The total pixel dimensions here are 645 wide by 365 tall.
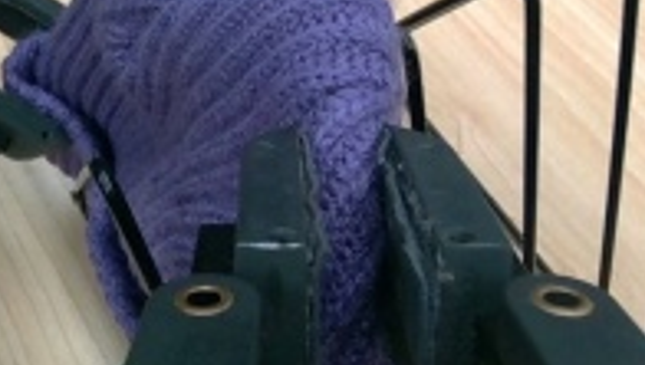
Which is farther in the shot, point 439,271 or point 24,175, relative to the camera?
point 24,175

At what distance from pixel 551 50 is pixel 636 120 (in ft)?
0.175

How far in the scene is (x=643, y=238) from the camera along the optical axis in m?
0.327

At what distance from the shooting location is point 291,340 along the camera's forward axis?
0.078 m

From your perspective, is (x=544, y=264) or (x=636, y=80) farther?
(x=636, y=80)

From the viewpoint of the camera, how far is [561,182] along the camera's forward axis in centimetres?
33.6

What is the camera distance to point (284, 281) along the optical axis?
77mm

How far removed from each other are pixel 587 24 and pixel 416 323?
13.38 inches

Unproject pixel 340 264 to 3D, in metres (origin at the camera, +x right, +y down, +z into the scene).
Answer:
(0.002, 0.011, 0.096)

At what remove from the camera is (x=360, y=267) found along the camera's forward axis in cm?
9.6

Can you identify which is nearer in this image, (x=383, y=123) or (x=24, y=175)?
(x=383, y=123)

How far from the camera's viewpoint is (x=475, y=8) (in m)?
0.378

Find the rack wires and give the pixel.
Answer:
[620,77]

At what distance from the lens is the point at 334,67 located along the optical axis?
0.377 feet

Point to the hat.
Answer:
(245, 24)

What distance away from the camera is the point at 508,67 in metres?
0.363

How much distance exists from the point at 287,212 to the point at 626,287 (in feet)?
0.886

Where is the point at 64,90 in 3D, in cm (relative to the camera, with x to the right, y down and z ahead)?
(-7.8, -2.8, 20.9)
